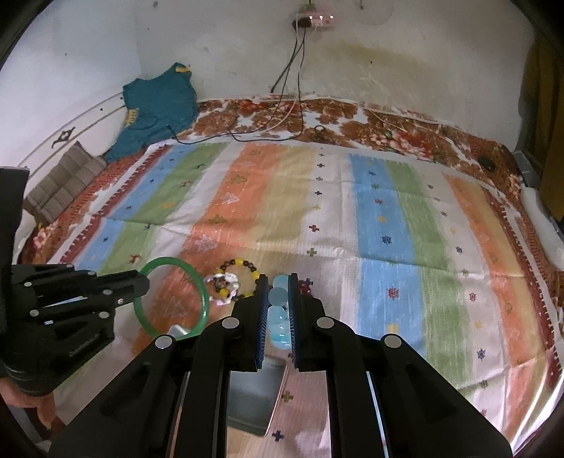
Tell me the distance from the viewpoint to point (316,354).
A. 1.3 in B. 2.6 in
B. 2.6 in
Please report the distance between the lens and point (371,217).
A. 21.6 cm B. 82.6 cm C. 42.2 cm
C. 42.2 cm
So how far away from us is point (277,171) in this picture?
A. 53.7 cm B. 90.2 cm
A. 53.7 cm
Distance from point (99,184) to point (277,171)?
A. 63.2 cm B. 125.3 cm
A. 63.2 cm
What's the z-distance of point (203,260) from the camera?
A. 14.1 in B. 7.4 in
A. 14.1 in
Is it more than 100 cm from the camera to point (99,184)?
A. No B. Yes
A. No
